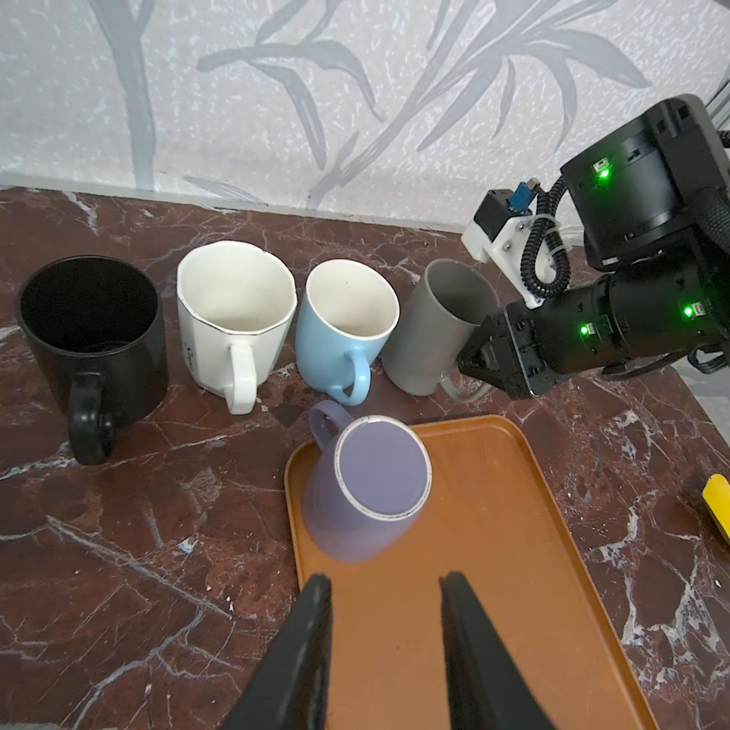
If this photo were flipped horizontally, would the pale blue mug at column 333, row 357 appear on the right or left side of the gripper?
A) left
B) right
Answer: B) right
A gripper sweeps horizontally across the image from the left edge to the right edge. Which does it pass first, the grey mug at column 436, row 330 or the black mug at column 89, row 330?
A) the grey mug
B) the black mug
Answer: B) the black mug
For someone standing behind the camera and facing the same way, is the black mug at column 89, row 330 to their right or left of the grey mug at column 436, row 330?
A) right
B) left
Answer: B) left
